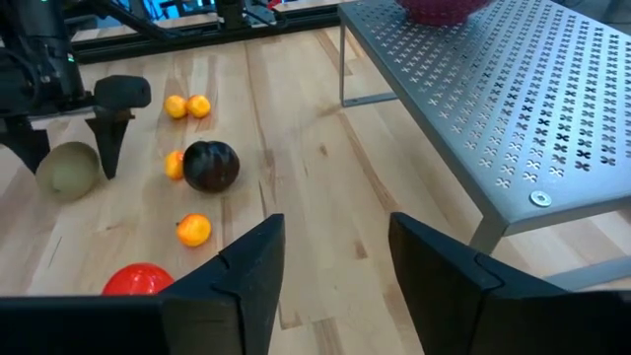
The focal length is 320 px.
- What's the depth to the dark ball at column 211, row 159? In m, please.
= 0.329
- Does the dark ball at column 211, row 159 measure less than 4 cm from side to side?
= No.
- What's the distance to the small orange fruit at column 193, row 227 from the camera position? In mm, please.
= 303
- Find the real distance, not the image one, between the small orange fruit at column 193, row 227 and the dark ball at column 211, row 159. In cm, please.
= 7.2
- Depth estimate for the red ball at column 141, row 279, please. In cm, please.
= 24.8
